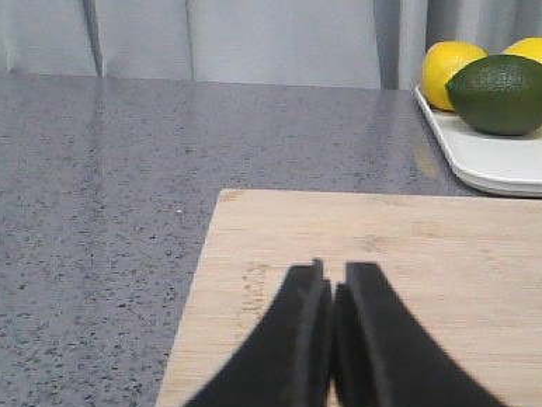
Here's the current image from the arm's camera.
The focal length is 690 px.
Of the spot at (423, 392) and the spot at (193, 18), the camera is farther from the spot at (193, 18).
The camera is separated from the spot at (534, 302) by 283mm.
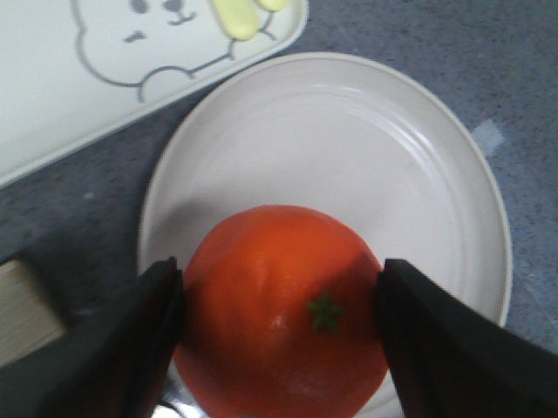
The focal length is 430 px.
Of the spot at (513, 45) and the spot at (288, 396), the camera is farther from the spot at (513, 45).
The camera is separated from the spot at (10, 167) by 187mm.
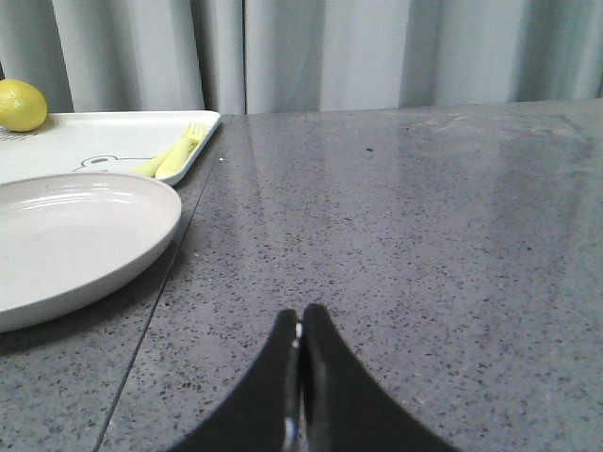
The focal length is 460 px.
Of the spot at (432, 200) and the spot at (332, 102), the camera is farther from the spot at (332, 102).
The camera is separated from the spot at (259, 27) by 641mm.
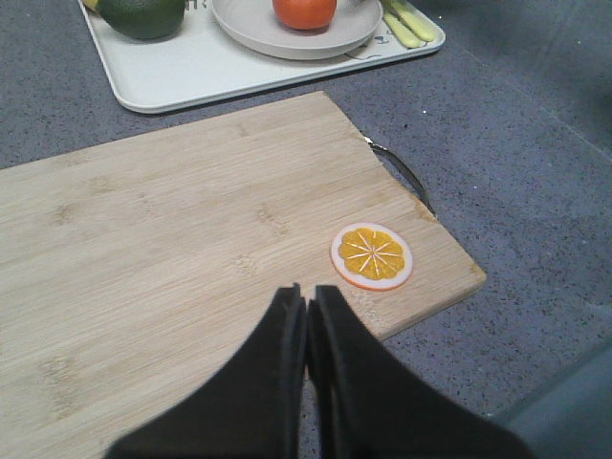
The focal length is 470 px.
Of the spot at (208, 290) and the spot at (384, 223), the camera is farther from the spot at (384, 223).
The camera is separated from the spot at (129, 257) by 316mm.
